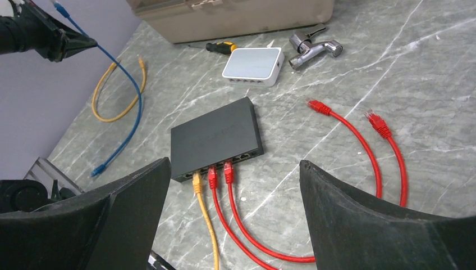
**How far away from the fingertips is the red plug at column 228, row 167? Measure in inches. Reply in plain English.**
Straight-line range from the fingertips to the red plug at column 228, row 167: 8.8 inches.

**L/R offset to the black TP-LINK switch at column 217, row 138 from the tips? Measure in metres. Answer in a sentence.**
The left-right offset of the black TP-LINK switch at column 217, row 138 with respect to the end effector is 0.035 metres left.

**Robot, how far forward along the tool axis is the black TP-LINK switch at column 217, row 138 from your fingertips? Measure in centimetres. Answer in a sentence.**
Ignoring sideways offset, the black TP-LINK switch at column 217, row 138 is ahead of the fingertips along the tool axis by 16.8 centimetres.

